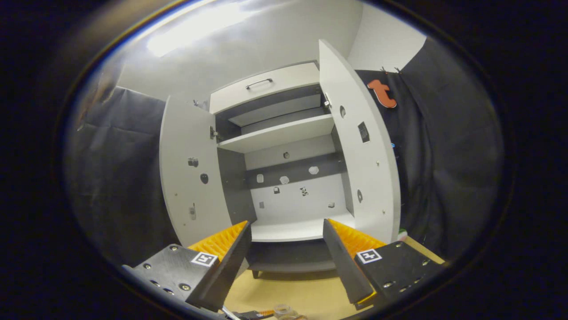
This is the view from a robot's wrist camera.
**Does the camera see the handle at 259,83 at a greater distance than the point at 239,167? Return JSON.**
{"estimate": false}

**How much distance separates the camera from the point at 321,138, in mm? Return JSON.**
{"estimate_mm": 755}

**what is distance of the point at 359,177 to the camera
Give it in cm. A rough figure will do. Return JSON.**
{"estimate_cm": 33}

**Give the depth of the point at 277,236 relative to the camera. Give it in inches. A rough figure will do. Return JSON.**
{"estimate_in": 22}

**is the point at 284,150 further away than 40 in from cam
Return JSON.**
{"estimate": false}

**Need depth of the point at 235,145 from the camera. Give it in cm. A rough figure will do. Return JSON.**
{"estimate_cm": 62}

